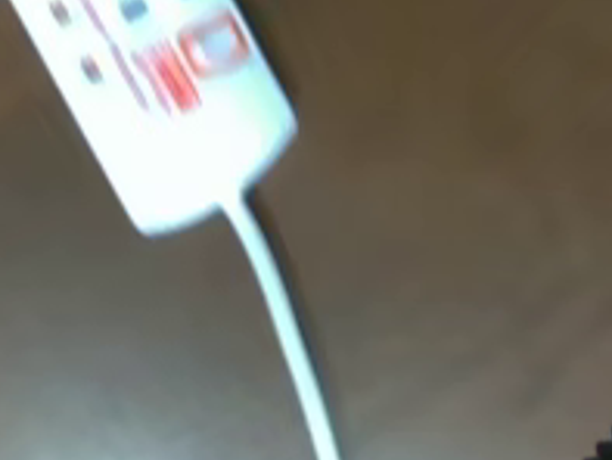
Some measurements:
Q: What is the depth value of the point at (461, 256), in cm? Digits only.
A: 38.1
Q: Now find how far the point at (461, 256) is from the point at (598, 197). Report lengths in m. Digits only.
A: 0.051
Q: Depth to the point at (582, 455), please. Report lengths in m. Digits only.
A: 0.395
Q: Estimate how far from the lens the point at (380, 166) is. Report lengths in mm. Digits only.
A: 374
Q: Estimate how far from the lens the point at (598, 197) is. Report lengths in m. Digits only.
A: 0.383
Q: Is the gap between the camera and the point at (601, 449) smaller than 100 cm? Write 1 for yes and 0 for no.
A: 1
